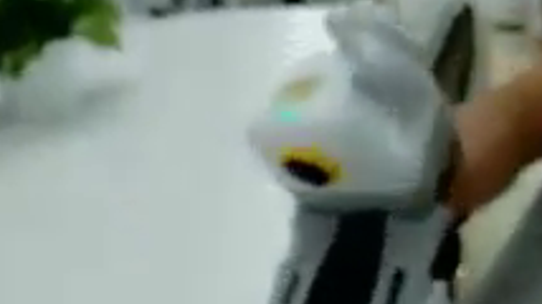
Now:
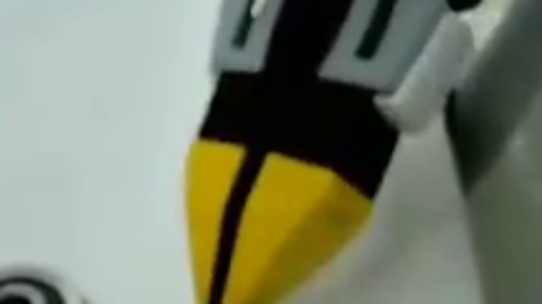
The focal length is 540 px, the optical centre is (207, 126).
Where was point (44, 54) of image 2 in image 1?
[138, 290]
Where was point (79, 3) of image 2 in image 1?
[159, 232]
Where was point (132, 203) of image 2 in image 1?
out of view
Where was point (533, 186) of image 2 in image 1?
out of view
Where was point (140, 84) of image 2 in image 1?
out of view
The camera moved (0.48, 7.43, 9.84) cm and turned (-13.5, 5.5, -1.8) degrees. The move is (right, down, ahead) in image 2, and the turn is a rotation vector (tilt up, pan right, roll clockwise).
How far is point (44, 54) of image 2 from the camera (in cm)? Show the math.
In image 1: (138, 290)
Lens distortion: too large to triangulate
Estimated depth: about 32.7 cm
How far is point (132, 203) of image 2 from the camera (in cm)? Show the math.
In image 1: out of view, so can't triangulate
Estimated depth: about 21.0 cm
